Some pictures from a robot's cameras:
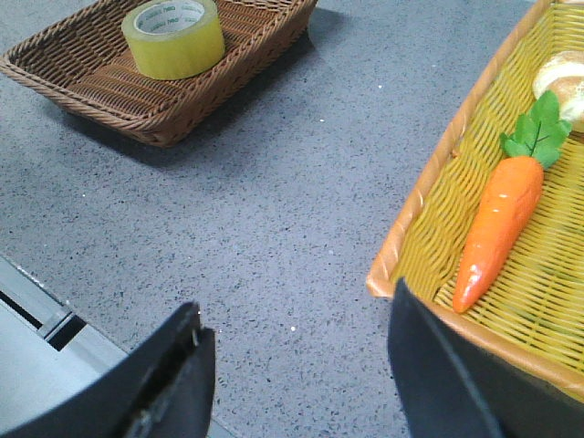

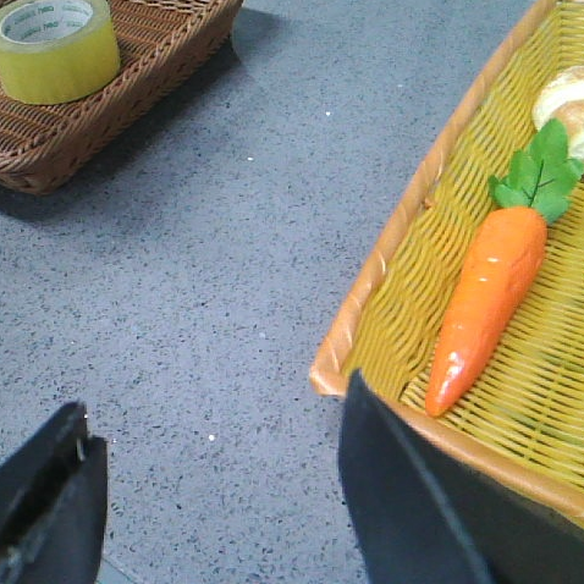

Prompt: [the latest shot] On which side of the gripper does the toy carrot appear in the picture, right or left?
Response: right

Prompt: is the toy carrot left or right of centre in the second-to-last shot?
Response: right

